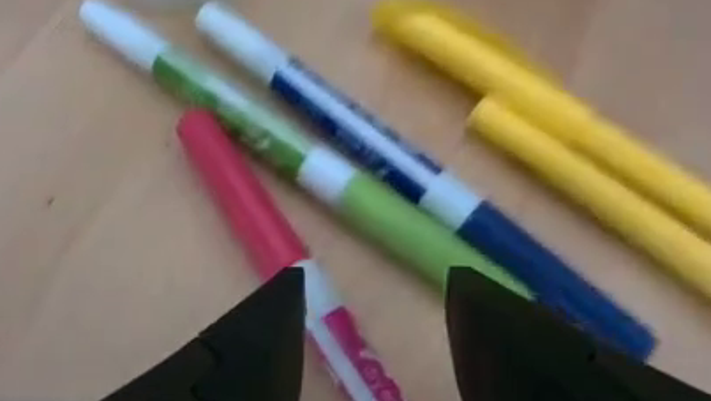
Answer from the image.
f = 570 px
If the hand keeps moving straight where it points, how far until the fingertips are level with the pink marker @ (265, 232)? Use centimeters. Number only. 2
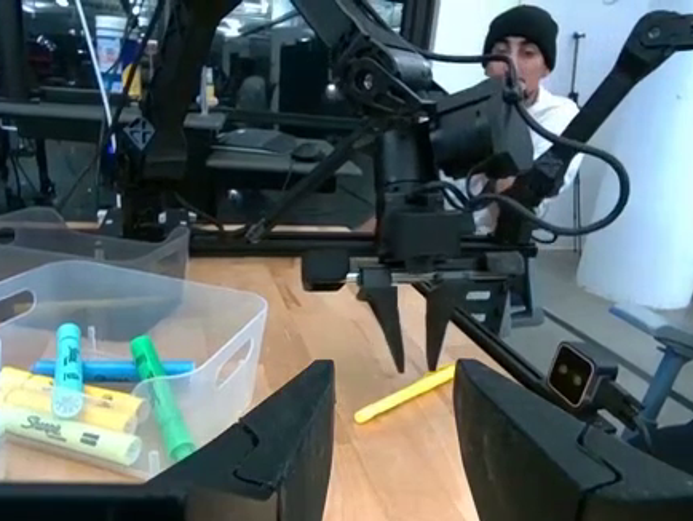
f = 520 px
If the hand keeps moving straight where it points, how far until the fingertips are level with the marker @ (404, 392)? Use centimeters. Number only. 29
